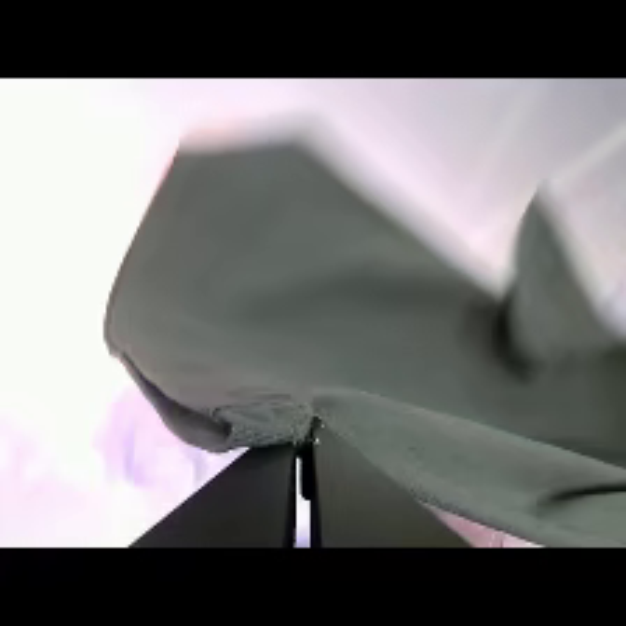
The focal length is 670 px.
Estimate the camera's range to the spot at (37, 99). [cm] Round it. ~46cm
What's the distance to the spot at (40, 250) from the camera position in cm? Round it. ~44cm
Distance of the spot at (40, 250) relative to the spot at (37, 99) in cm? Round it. ~11cm
